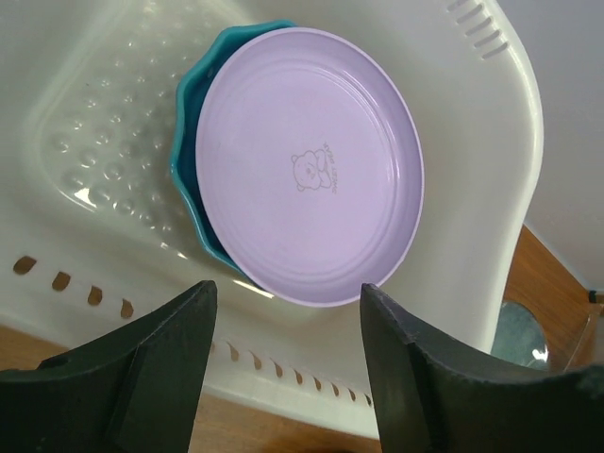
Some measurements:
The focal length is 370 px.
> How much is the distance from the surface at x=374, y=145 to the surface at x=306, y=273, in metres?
about 0.123 metres
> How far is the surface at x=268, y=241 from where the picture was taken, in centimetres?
about 25.7 centimetres
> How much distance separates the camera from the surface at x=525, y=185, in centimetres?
about 28.2 centimetres
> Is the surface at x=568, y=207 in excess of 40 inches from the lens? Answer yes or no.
no
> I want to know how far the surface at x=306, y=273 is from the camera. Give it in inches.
about 10.7 inches
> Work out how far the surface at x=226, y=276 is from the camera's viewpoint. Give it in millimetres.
about 304 millimetres
